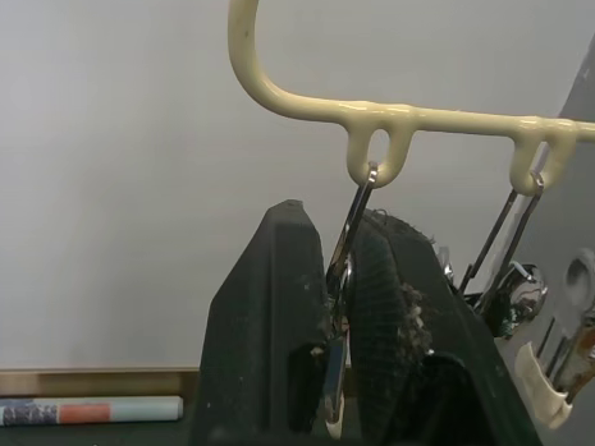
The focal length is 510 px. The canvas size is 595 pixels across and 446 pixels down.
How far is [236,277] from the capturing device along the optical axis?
0.254 ft

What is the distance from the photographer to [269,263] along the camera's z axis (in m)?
0.075

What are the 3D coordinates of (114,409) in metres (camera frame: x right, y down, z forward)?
(-0.325, 0.331, 0.903)

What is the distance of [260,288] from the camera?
71 millimetres

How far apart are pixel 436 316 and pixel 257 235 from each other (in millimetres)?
33

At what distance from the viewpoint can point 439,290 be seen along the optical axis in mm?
74

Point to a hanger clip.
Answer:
(338,308)

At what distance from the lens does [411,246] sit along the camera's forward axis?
83mm

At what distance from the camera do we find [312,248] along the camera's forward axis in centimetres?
8.0

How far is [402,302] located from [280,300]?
0.017m

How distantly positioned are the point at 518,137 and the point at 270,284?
0.095m

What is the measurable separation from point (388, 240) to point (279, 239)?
18 mm

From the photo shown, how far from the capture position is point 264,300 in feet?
0.225

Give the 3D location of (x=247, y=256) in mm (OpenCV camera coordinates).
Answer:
(-8, 5, 82)

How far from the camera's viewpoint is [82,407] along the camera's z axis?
895 mm
